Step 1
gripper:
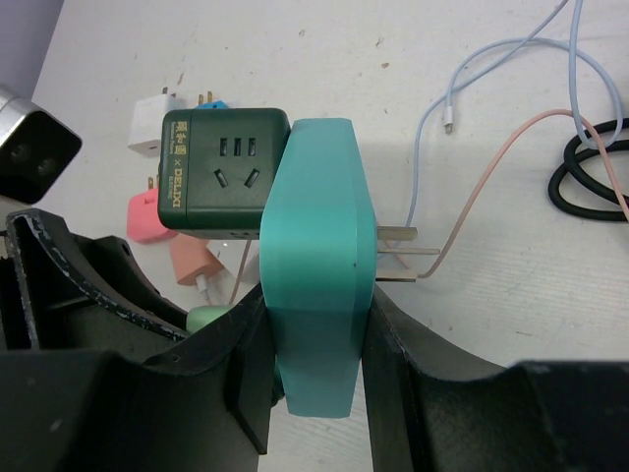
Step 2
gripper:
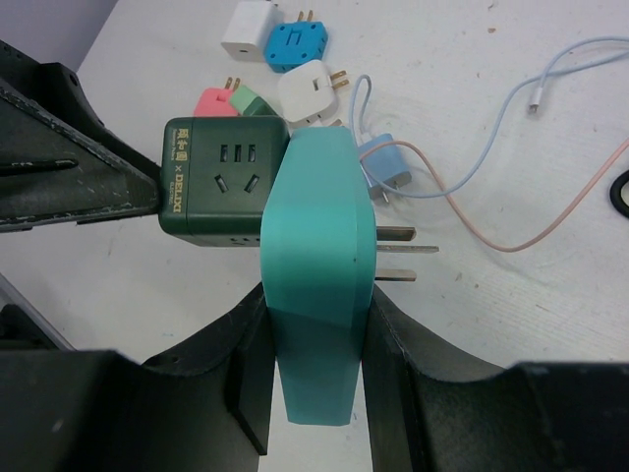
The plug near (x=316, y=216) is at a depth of 10.3 cm.
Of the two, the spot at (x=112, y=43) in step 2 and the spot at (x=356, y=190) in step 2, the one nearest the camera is the spot at (x=356, y=190) in step 2.
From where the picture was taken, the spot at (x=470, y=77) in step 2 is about 35.0 cm away.
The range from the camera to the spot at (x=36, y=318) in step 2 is 48.5 cm.
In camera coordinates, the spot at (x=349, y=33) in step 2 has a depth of 41.2 cm.
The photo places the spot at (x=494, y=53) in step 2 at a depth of 34.6 cm.
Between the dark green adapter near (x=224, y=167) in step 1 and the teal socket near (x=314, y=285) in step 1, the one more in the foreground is the teal socket.
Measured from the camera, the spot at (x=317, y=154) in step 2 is 15.2 cm away.
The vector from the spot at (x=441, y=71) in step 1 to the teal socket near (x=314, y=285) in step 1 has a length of 29.1 cm.
